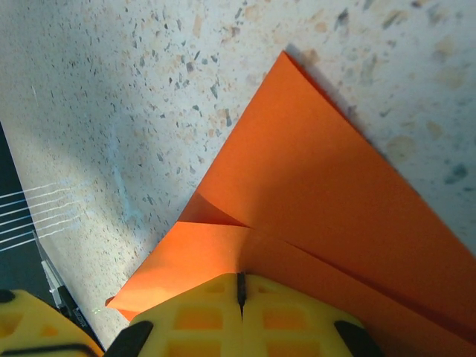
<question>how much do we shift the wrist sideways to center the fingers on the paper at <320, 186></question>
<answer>Right 0.016 m</answer>
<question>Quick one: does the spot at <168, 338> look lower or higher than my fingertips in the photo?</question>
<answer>Lower</answer>
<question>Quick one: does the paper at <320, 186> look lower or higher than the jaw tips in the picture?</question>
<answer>Higher</answer>
